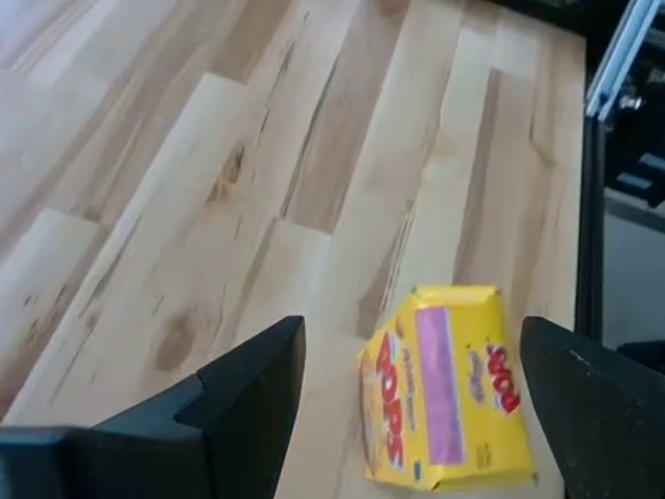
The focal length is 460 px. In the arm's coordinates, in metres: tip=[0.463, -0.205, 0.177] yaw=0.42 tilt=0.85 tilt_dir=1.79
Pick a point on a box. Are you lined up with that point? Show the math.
Box: pixel (441, 399)
Spot straight below the gripper: (327, 433)
Offset right in the picture ≈ 0.025 m
Offset up in the picture ≈ -0.002 m
Picture right, in the arm's axes = (cos(yaw), sin(yaw)) = (cos(0.42), sin(0.42)) = (0.913, 0.408)
Picture up, in the arm's axes = (-sin(yaw), cos(yaw)) = (-0.408, 0.913)
Move = offset right × picture right + offset up × picture up = 0.025 × (0.913, 0.408) + (-0.002) × (-0.408, 0.913) = (0.024, 0.008) m
Goal = tip + move = (0.463, -0.205) + (0.024, 0.008) = (0.487, -0.197) m
Length of the move = √(0.024² + 0.008²) = 0.025 m
Lined up (within 0.02 m)? 0.025 ≥ 0.02, so no
